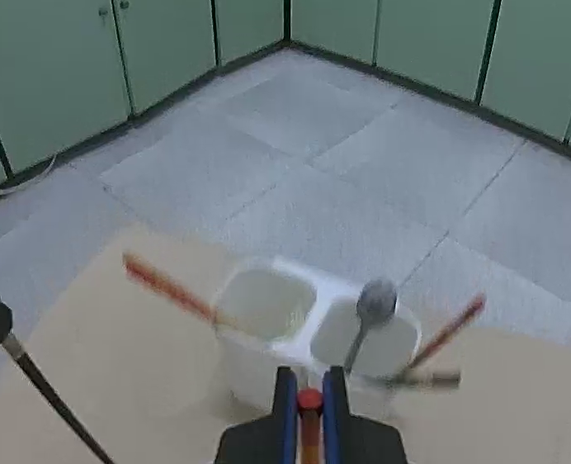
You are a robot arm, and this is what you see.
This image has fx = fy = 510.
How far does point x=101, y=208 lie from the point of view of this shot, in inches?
56.0 inches
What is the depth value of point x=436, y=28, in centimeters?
168.7 centimeters
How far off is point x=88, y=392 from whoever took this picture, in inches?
17.4 inches
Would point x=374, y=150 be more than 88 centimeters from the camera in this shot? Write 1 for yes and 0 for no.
1
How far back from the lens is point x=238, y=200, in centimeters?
143.4 centimeters
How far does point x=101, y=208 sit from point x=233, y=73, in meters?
0.915 meters
